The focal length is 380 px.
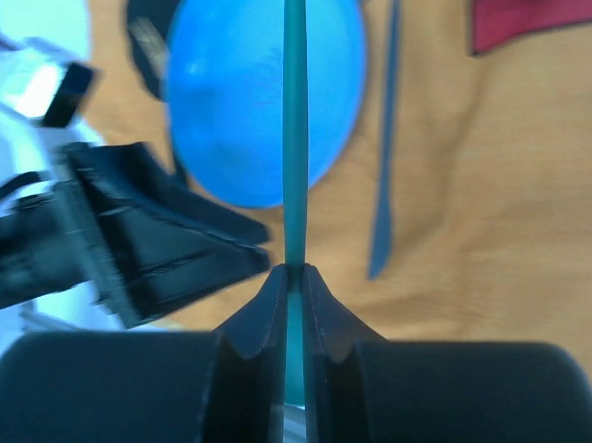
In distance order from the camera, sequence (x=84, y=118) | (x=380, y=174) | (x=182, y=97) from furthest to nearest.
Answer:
(x=84, y=118) → (x=182, y=97) → (x=380, y=174)

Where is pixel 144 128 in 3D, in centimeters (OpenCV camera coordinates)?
(-16.6, -10.2, 41.1)

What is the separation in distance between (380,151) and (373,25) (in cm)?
8.3

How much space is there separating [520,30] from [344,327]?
207mm

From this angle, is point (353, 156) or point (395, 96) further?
point (353, 156)

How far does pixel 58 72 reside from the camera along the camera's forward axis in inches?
8.38

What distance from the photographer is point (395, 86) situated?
0.247 metres

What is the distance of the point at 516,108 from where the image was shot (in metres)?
0.208

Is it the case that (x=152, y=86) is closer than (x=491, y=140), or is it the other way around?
(x=491, y=140)

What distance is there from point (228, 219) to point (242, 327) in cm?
20.1

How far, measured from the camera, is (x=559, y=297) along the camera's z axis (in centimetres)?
20.7

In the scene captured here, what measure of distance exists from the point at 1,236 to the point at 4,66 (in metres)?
0.096

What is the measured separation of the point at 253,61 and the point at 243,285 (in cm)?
19.7

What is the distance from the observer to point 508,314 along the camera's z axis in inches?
8.79

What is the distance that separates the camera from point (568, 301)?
205mm

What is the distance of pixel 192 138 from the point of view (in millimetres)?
349

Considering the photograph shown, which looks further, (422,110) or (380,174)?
(380,174)

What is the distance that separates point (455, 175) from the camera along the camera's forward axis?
231 mm

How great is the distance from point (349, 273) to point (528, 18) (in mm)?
189

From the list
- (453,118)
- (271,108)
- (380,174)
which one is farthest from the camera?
(271,108)

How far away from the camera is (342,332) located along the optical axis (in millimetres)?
79

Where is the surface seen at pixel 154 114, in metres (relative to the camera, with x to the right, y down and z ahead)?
(-0.150, -0.113, 0.398)

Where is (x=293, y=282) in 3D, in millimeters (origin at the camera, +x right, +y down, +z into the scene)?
(-1, 21, 132)
